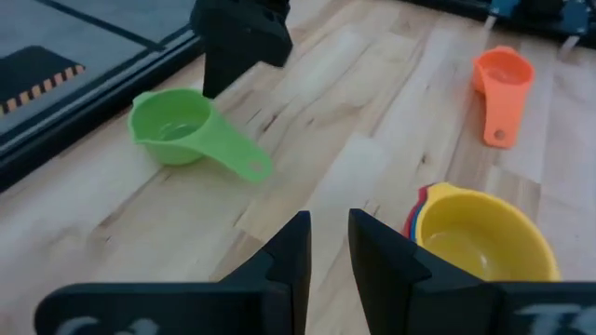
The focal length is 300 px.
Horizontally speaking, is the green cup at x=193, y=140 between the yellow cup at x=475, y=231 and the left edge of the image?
Yes

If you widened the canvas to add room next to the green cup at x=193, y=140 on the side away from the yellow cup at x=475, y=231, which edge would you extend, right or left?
Left

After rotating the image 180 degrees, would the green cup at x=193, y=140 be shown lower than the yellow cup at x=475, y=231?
Yes

